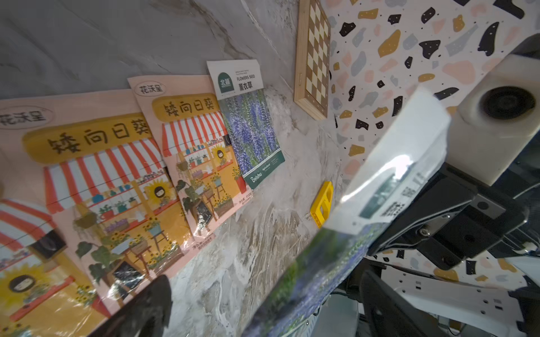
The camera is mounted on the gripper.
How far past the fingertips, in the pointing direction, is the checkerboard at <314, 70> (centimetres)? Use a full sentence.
The fingertips would come level with the checkerboard at <314, 70> after a forward move of 40.2 centimetres.
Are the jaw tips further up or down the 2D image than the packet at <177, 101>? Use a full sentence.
In the 2D image, the jaw tips appear further down.
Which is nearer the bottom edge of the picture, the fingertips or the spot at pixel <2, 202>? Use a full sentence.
The fingertips are closer to the bottom edge than the spot at pixel <2, 202>.
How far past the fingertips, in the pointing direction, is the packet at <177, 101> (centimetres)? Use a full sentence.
The fingertips would come level with the packet at <177, 101> after a forward move of 15.5 centimetres.
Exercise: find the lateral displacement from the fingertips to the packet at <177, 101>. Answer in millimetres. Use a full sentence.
To line the gripper up with the packet at <177, 101>, it needs to move 97 millimetres to the left.
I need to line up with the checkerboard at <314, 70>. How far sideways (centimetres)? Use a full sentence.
The left/right displacement of the checkerboard at <314, 70> relative to the tool tip is 10.3 centimetres to the right.
